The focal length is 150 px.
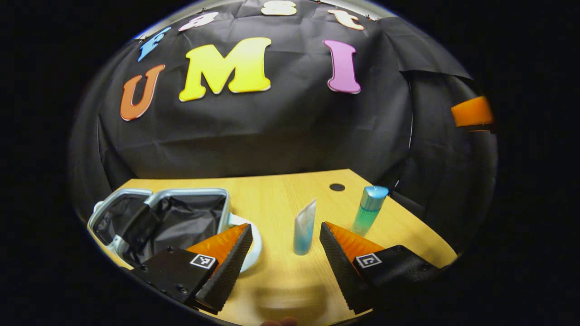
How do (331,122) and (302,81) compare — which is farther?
(331,122)

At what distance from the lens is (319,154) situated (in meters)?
0.52

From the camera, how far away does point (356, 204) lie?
34.9 centimetres

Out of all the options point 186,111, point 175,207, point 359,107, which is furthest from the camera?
point 359,107

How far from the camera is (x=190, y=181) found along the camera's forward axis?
0.46 metres

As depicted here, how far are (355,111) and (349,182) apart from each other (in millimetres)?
307

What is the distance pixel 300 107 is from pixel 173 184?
0.57 m

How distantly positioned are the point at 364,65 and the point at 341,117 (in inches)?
12.57

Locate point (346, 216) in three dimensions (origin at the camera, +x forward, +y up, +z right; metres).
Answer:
(0.306, -0.142, 0.139)

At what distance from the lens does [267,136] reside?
1.524 ft

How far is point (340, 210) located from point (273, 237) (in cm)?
18.2

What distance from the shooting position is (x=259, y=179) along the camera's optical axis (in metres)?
0.49

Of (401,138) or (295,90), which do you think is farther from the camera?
(401,138)

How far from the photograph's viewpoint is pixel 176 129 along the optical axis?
1.275 ft

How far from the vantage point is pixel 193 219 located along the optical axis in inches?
9.96

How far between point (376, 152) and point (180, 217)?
0.73m

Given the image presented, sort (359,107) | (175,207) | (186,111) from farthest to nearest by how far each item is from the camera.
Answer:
(359,107) > (186,111) > (175,207)

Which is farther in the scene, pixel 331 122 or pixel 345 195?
pixel 331 122

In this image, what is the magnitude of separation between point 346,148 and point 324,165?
0.12 m

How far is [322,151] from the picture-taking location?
0.52m

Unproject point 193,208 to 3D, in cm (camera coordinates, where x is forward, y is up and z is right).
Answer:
(28.6, -12.3, -23.9)

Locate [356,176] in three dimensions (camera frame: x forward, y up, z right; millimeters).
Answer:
(505, -50, 257)

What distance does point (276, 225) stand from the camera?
11.26 inches
